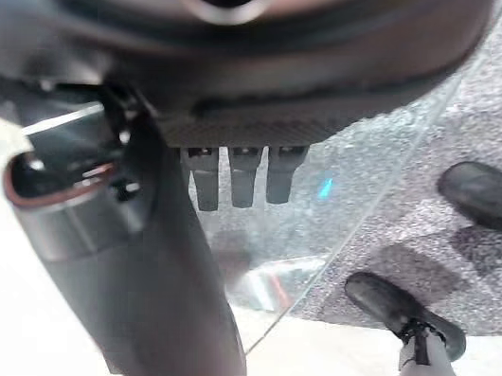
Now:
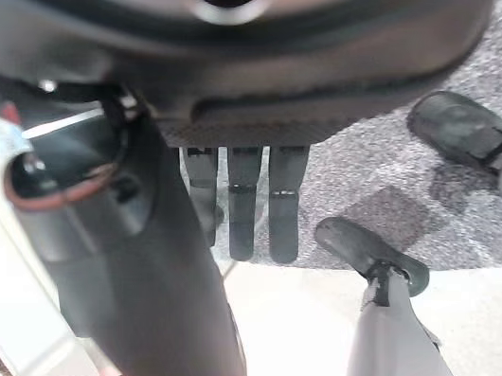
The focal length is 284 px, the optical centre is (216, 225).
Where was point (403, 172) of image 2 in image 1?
[435, 233]
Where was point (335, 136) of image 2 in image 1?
[366, 195]
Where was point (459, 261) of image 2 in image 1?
[496, 327]
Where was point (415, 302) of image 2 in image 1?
[455, 368]
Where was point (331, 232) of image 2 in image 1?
[362, 287]
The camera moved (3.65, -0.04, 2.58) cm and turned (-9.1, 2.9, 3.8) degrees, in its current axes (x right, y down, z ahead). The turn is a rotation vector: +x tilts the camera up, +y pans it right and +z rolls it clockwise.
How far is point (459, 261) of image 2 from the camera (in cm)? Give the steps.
Same point in image 1: (496, 327)
Lens distortion: small
Corrected for the turn = (496, 327) rotated by (9.1, -2.9, -3.8) degrees = (464, 259)
Parallax in x = 464 - 459 = 5 px, too small to triangulate
Depth ≈ 50.4 cm
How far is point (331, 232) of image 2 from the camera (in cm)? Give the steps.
Same point in image 1: (362, 287)
Lens distortion: small
Corrected for the turn = (362, 287) rotated by (9.1, -2.9, -3.8) degrees = (344, 231)
Parallax in x = 344 - 331 = 13 px
Pixels from centre = 344 - 216 = 128 px
Depth = (focal length · move right - pixels from centre · move ahead) / parallax = (284 · 3.65 - 128 · 2.58) / 13 = (1036.6 - 330.24) / 13 = 706.36 / 13 = 54.3 cm
